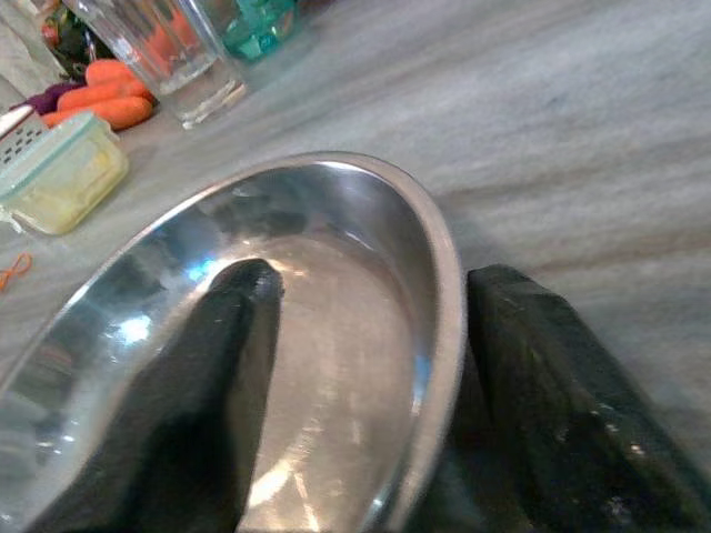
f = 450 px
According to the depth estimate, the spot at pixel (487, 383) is 8.7 cm from the camera.
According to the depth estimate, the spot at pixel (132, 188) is 30.5 cm from the camera.
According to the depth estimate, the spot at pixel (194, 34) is 30.3 cm from the camera.
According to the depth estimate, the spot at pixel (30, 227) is 30.9 cm from the camera.
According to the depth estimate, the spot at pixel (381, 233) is 14.4 cm from the camera.
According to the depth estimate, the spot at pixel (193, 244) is 19.4 cm from the camera.
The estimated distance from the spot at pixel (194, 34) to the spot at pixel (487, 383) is 30.9 cm.
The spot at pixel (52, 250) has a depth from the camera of 29.7 cm.
